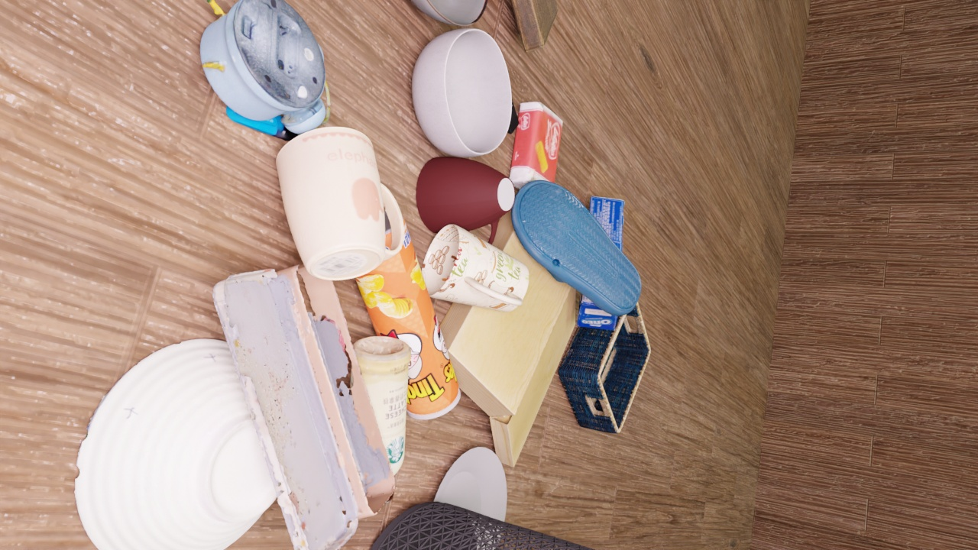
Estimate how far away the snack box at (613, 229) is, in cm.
103.5
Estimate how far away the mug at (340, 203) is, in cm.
58.6
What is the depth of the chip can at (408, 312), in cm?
70.2
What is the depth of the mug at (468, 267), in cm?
74.4
